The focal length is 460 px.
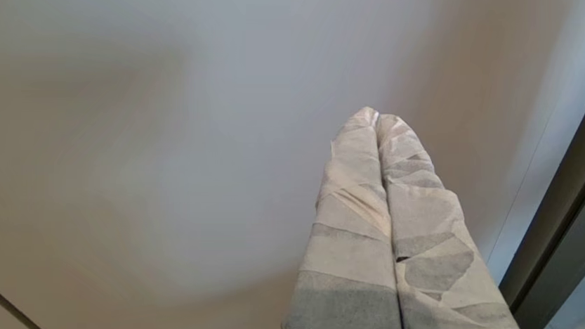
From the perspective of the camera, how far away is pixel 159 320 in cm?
37.0

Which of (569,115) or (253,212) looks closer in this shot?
(253,212)

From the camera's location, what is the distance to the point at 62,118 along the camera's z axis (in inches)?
8.60

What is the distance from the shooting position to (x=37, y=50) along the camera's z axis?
193 mm

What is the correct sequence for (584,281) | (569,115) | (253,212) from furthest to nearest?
(584,281), (569,115), (253,212)

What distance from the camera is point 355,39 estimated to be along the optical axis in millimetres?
256

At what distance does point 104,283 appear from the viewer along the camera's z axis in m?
0.31

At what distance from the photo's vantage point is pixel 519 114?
1.303 feet

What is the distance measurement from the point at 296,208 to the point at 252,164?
68mm

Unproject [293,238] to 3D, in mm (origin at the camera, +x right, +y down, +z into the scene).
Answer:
(2, 60, 372)

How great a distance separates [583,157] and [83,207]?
542mm

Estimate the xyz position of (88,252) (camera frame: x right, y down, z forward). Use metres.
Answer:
(-0.122, 0.053, 0.286)

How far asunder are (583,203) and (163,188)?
0.54 meters

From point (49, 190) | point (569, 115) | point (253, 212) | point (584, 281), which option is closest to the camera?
point (49, 190)

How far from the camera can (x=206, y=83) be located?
237 millimetres

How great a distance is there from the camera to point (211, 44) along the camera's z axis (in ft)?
0.73

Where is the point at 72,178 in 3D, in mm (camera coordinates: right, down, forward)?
(-112, 7, 244)

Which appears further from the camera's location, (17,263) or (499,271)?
(499,271)

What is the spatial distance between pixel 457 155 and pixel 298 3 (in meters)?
0.23

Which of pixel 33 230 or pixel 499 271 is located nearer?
pixel 33 230

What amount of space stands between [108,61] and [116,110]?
0.03 m

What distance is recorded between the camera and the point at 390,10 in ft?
0.83

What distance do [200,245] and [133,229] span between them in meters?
0.05
